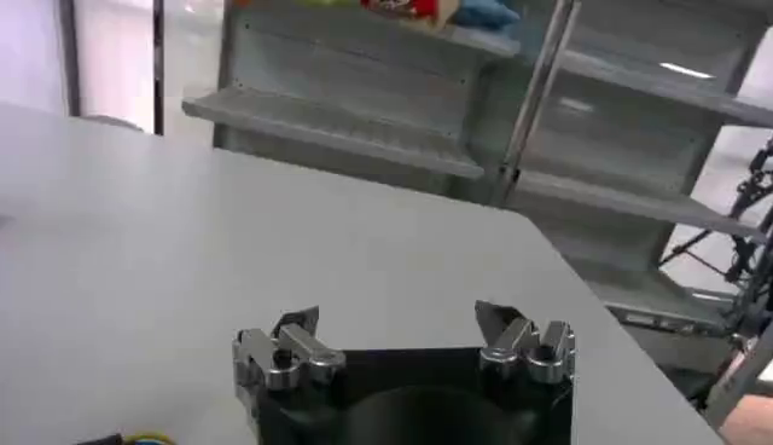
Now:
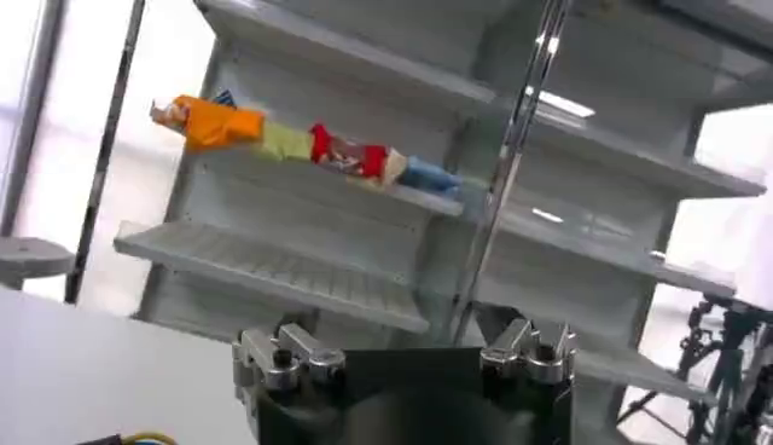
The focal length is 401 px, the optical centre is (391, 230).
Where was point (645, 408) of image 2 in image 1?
[688, 251]
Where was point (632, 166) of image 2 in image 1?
out of view
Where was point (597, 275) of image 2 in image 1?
[656, 120]
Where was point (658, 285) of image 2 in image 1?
[723, 129]
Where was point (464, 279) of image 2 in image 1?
[521, 122]
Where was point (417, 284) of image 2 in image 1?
[469, 138]
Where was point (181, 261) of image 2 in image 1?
[244, 120]
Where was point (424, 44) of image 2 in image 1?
out of view
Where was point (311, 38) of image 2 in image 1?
out of view
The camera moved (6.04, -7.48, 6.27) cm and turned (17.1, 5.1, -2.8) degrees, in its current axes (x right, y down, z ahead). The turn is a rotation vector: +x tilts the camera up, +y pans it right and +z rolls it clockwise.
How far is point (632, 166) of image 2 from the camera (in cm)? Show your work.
Same point in image 1: out of view, so can't triangulate
Depth by eye ~ 140.6 cm
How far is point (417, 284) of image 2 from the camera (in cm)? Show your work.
Same point in image 1: (469, 138)
Lens distortion: small
Corrected for the turn = (469, 138) rotated by (-17.1, -5.1, 2.8) degrees = (432, 263)
Parallax in y = 263 - 284 = -21 px
Pixels from centre = 263 - 230 = 33 px
Depth = (focal length * move down - pixels from centre * move ahead) / parallax = (401 * (-7.48) - 33 * 6.27) / (-21) = (-2999.48 - 206.91) / (-21) = -3206.39 / (-21) = 152.7 cm
